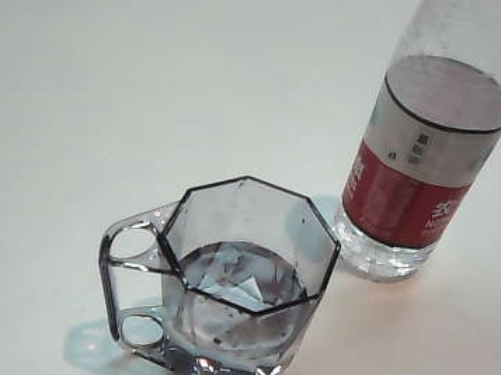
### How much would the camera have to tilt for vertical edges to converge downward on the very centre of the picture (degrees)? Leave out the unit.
46

